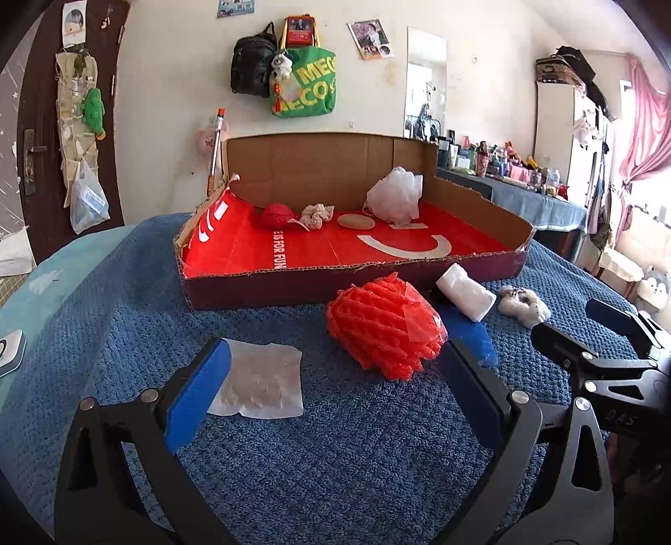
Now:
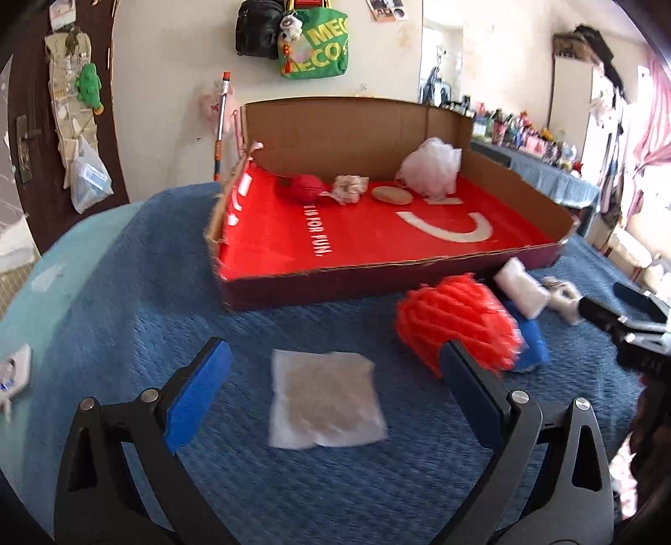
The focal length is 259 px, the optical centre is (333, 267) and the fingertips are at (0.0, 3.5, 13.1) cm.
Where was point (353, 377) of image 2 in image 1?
[282, 364]
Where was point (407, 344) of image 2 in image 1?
[338, 339]
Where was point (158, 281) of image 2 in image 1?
[139, 286]
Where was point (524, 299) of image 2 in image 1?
[467, 302]
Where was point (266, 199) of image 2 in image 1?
[239, 224]
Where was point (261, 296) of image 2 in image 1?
[215, 295]
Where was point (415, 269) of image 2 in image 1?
[349, 274]
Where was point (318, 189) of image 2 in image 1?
[286, 216]
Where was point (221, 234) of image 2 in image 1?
[187, 242]
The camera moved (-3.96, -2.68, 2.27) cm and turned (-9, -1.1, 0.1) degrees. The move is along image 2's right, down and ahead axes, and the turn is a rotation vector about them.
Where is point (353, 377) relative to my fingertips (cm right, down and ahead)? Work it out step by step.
Same point in image 1: (282, 364)
Lens distortion: small
Without the rotation = (282, 364) rotated by (9, 1.1, -0.1) degrees = (289, 320)
Disparity in x = 289 - 353 = -64 px
Pixels from centre = 289 - 333 = -44 px
Depth = (focal length * move right - pixels from centre * move ahead) / disparity = (259 * (-3.96) - (-44) * 2.27) / (-64) = (-1025.64 - (-99.88)) / (-64) = -925.76 / (-64) = 14.5 cm
Right of the camera ≈ 1.2 cm
Down from the camera ≈ 6.6 cm
Offset = (right, down, depth) - fingertips = (1.2, 6.6, 14.5) - (0.0, 3.5, 13.1) = (1.2, 3.1, 1.4) cm
Between the fingers? no
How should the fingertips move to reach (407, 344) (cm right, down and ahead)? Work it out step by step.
Same point in image 1: (338, 339)
Lens distortion: too large to triangulate
Depth ≈ 14.8 cm
Right of the camera ≈ 4.5 cm
Down from the camera ≈ 4.7 cm
Offset = (right, down, depth) - fingertips = (4.5, 4.7, 14.8) - (0.0, 3.5, 13.1) = (4.5, 1.2, 1.7) cm
Between the fingers? maybe
